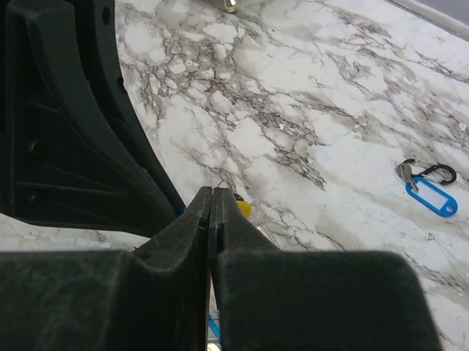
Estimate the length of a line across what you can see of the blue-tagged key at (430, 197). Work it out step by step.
Real span ≈ 2.2 cm
Endpoints: (425, 206), (437, 188)
Span in the image = √((437 − 425)² + (206 − 188)²) = 22 px
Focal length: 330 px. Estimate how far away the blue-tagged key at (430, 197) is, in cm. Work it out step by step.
Depth = focal length × real span / span in the image = 330 × 2.2 / 22 = 33.0 cm
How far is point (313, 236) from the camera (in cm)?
30.5
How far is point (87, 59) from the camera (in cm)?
14.1
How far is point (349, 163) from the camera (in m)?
0.35
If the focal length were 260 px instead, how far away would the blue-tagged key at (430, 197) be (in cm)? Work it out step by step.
Depth = focal length × real span / span in the image = 260 × 2.2 / 22 = 26.0 cm
